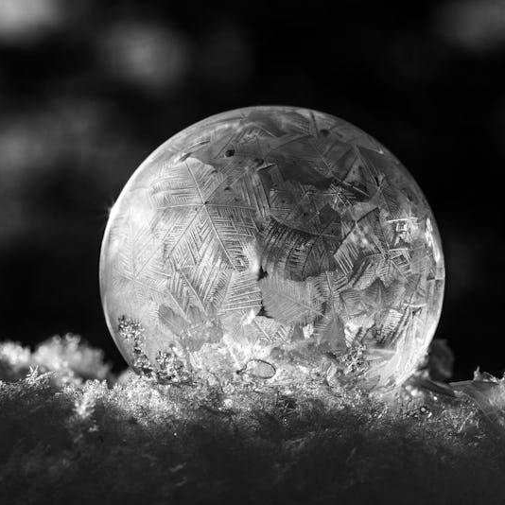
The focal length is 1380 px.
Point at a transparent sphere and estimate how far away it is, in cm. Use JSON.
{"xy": [273, 254], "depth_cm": 19.9}
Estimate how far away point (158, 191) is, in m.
0.208
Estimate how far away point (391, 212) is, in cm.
20.5
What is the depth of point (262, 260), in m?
0.200
